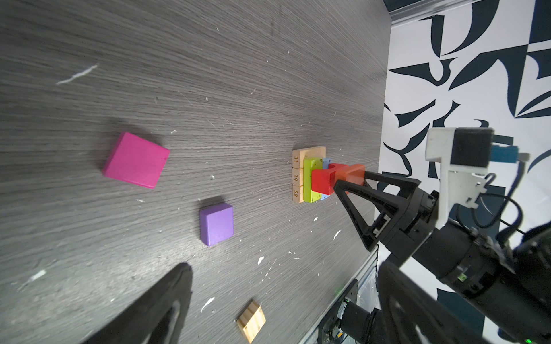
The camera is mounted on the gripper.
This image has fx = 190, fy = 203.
> offset fingertips→the magenta cube @ x=135, y=164, gripper frame, all three axes
Roughly is fine.
The fingertips need to go 10 centimeters to the left, 3 centimeters up and 6 centimeters forward.
> Current distance from fingertips to the orange block @ x=351, y=173? Roughly is fine.
I estimate 18 centimeters.
> How much distance separates the camera from the red block @ x=322, y=176? Roughly is fine.
Looks like 26 centimeters.
> Give the horizontal offset in the image from the fingertips to the purple cube @ x=215, y=216. Roughly is fine.
Looks like 6 centimeters to the left.
> I'm aiming for the red block @ x=322, y=176: left or right from here?
Going by the photo, right.
> Tell me the along-axis distance from the gripper's tips to the purple cube @ x=215, y=216. Roughly is fine.
Close to 8 centimeters.
